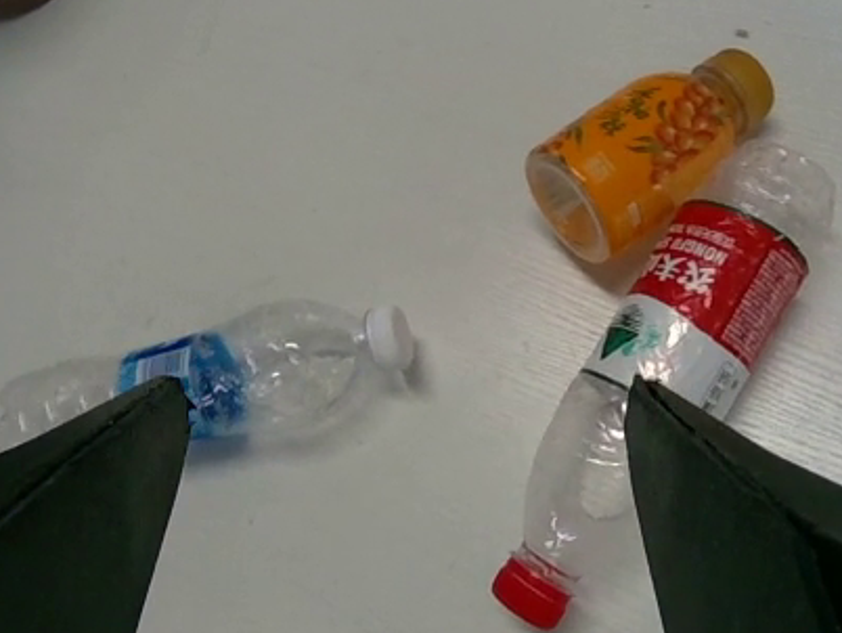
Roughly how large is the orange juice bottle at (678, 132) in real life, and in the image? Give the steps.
True size ≈ 12.4 cm
Edges: (549, 219), (766, 74)
Size in the image = √((766 - 549)² + (219 - 74)²) = 261 px
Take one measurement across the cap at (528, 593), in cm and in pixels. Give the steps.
True size ≈ 3.1 cm
Edges: (498, 572), (561, 617)
Size in the image = √((561 - 498)² + (617 - 572)²) = 77 px
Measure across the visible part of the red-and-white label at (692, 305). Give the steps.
True size ≈ 5.7 cm
Edges: (642, 277), (761, 346)
Size in the image = √((761 - 642)² + (346 - 277)²) = 138 px
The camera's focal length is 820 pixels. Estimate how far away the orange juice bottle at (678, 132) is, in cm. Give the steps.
Depth = focal length · true size / size in the image = 820 · 12.4 / 261 = 39.0 cm
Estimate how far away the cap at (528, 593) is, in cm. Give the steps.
Depth = focal length · true size / size in the image = 820 · 3.1 / 77 = 33.0 cm
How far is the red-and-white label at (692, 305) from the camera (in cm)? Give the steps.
Depth = focal length · true size / size in the image = 820 · 5.7 / 138 = 33.9 cm
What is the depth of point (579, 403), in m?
0.345
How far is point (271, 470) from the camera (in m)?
0.442
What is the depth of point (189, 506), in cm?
45.1
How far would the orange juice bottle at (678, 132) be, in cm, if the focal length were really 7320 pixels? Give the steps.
Depth = focal length · true size / size in the image = 7320 · 12.4 / 261 = 347.8 cm
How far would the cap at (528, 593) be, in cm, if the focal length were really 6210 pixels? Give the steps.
Depth = focal length · true size / size in the image = 6210 · 3.1 / 77 = 250.0 cm
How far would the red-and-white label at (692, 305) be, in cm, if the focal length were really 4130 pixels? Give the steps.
Depth = focal length · true size / size in the image = 4130 · 5.7 / 138 = 170.6 cm
